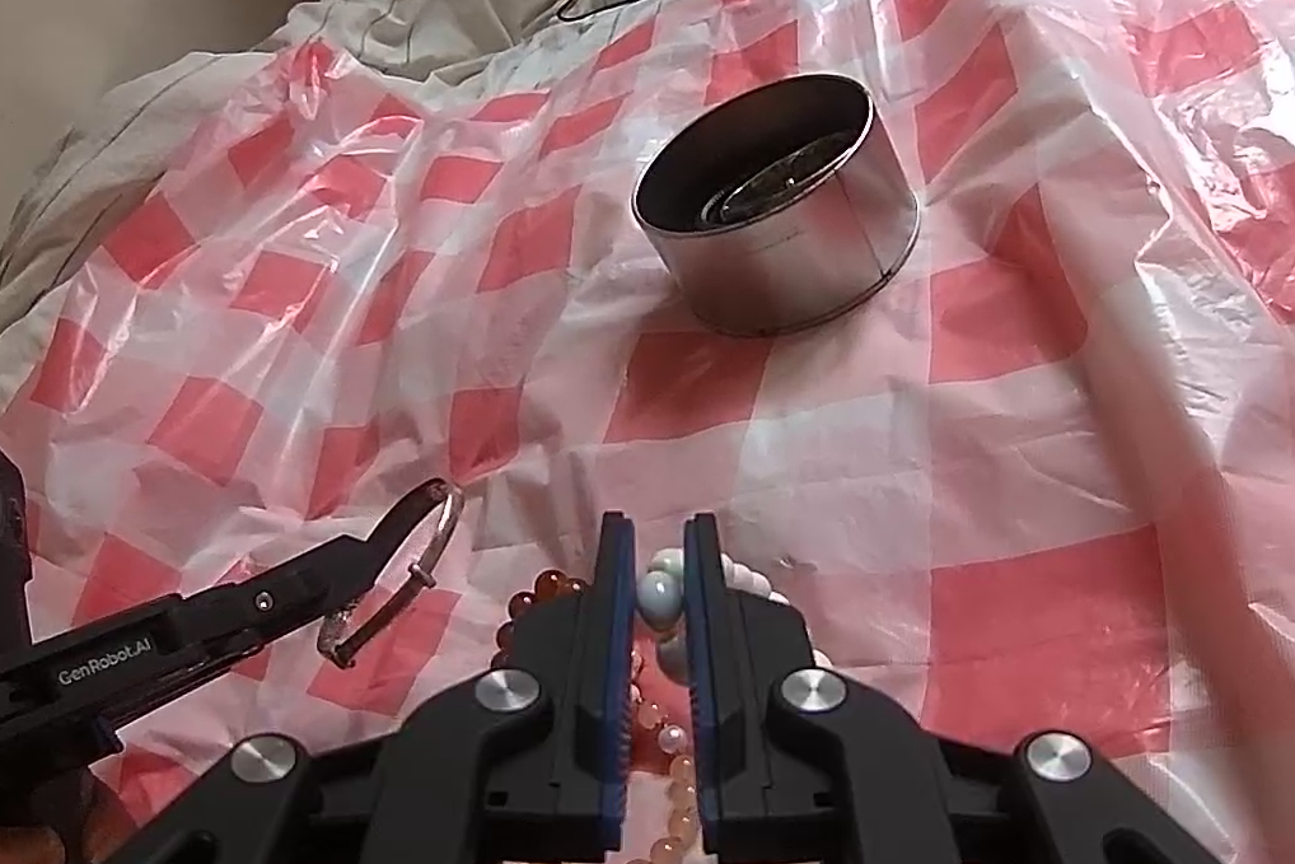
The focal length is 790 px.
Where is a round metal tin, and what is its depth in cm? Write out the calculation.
Location: (796, 261)
Edge pixels: (666, 267), (895, 153)
Apparent size = √((895 − 666)² + (267 − 153)²) = 256 px
Physical size ≈ 9.0 cm
Depth = focal length × physical size / apparent size = 790 × 9.0 / 256 = 27.8 cm
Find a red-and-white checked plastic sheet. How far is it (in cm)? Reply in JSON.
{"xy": [1229, 388], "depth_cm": 13.4}
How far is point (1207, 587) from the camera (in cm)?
12.0
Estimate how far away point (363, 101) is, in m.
0.585
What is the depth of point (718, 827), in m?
0.064
